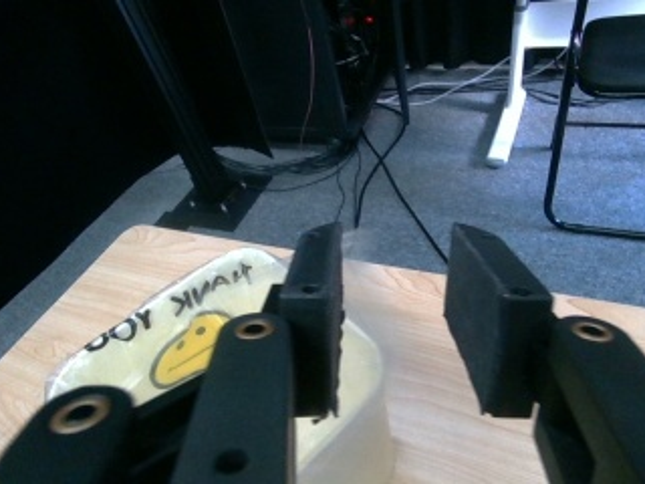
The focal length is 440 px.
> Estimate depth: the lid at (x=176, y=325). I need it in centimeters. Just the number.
32
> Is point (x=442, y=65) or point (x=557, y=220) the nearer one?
point (x=557, y=220)
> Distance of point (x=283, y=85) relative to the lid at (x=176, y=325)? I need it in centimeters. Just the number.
128
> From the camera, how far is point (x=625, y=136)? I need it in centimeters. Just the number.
142
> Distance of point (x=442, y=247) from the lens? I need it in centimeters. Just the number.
128
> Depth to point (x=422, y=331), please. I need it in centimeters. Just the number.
40
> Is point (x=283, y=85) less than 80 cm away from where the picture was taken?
nope
